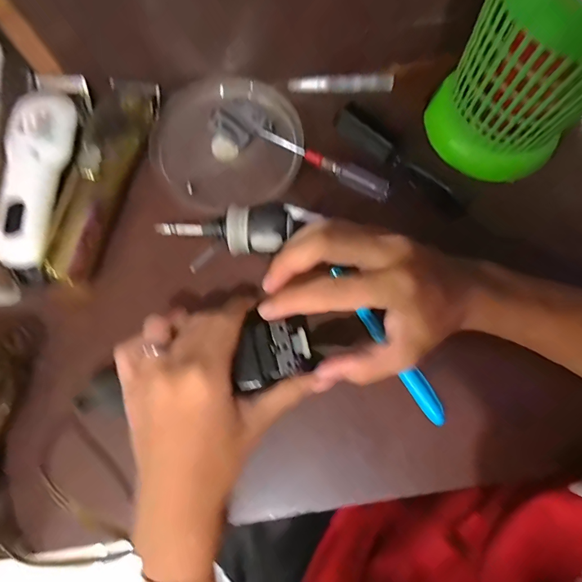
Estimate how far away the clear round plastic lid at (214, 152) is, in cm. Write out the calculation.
Opposite edges: (149, 144), (304, 144)
Actual size across the view ≈ 14.0 cm
Size in the image = 304 - 149 = 155 px
Focal length ≈ 360 px
Depth = focal length * actual size / size in the image = 360 * 14.0 / 155 = 32.5 cm
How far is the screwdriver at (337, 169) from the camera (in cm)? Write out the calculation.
Opposite edges: (258, 130), (389, 194)
Actual size across the view ≈ 12.6 cm
Size in the image = sqrt((389 - 258)^2 + (194 - 130)^2) = 146 px
Depth = focal length * actual size / size in the image = 360 * 12.6 / 146 = 31.1 cm
